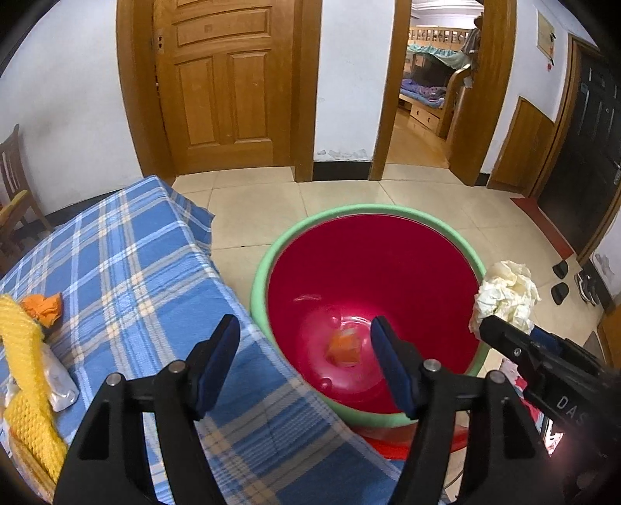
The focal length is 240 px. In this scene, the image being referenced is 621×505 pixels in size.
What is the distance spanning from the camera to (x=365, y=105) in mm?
1020

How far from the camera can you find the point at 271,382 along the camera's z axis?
0.13 m

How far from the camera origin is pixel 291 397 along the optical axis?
12.3 centimetres

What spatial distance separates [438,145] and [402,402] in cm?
283.4

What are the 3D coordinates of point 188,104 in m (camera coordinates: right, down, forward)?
(-0.683, -0.874, 1.040)

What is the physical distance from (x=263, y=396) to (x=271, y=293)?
0.11m

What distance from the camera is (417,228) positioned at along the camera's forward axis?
0.884 ft

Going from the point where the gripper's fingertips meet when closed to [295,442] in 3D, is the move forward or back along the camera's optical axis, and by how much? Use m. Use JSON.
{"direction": "back", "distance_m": 0.027}

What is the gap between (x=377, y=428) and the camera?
0.14 metres

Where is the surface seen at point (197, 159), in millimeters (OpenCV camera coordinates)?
(-694, -615, 1295)

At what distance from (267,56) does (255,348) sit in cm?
136.6

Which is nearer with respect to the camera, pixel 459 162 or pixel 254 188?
pixel 254 188

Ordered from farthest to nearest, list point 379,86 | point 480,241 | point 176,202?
point 480,241, point 379,86, point 176,202

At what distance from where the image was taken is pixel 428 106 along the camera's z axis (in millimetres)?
2456

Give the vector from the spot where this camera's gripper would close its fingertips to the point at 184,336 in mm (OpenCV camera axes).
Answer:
(-85, 20, 12)

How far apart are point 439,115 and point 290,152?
2.23 m

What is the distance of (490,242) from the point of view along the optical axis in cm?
106.8

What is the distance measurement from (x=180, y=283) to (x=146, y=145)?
1229 millimetres

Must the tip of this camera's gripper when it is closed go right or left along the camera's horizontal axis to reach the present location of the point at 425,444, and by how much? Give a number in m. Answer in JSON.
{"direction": "right", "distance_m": 0.030}

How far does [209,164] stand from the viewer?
1.34 m

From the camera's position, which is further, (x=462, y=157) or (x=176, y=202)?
(x=462, y=157)

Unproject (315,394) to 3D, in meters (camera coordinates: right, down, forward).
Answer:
(0.005, 0.083, 0.127)

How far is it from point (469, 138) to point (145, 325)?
6.908 feet

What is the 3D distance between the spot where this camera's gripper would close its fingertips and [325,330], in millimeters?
297

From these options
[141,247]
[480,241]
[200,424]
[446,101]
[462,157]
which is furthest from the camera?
[446,101]

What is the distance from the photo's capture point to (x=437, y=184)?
1.45 m
